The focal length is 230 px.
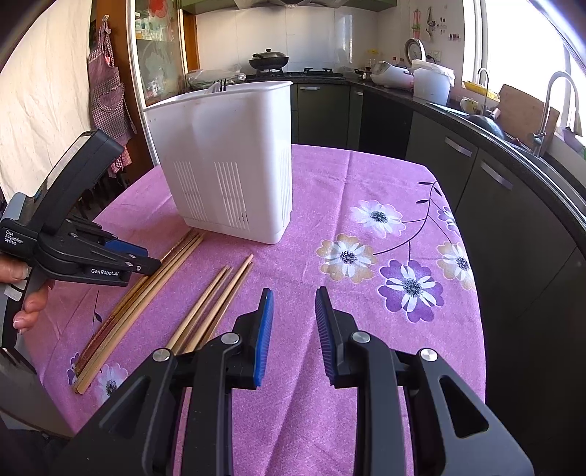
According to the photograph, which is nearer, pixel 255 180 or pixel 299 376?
pixel 299 376

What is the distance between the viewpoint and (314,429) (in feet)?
0.37

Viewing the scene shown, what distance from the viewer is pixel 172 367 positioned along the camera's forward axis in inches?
2.36

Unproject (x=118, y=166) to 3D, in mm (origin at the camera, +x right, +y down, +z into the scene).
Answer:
(-1067, -464, 1042)

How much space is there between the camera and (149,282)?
0.20m

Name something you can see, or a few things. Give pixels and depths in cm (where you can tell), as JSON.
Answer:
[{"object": "checked apron", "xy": [108, 91]}, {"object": "stove", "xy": [303, 73], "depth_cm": 148.6}, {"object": "white utensil holder", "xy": [234, 164], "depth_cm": 17.8}, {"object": "sink tap", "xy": [544, 116]}, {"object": "wok", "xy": [269, 59], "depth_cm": 130.4}]

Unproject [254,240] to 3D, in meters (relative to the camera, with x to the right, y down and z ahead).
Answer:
(-0.039, -0.002, 0.242)

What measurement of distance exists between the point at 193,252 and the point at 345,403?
0.697ft

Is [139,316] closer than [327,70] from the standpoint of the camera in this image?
Yes

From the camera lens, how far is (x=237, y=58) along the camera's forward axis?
59.92 inches

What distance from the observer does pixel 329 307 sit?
3.94 inches

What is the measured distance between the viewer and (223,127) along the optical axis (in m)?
0.15

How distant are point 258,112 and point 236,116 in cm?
1.8

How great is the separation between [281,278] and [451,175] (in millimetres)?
713

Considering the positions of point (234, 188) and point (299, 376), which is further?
point (234, 188)

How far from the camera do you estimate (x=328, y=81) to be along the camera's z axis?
1343mm

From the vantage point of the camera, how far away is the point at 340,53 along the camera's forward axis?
1.54 m

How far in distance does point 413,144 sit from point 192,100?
93.4 centimetres
